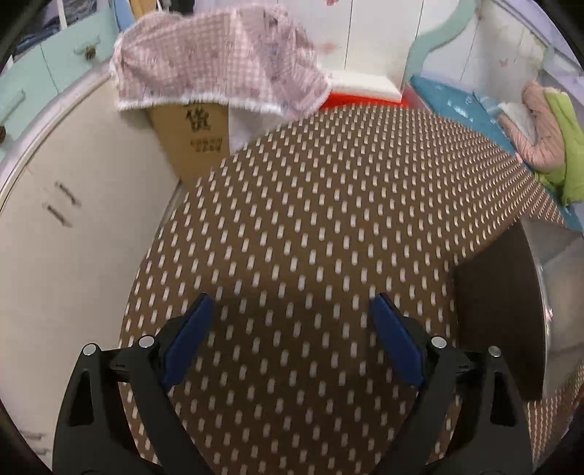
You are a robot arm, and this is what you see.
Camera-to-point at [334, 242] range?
134 millimetres.
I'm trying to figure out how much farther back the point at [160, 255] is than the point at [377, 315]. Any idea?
29 millimetres.
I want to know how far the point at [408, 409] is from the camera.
81 millimetres.
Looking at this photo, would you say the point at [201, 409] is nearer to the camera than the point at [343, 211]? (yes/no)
Yes.
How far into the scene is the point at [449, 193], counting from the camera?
152 millimetres.
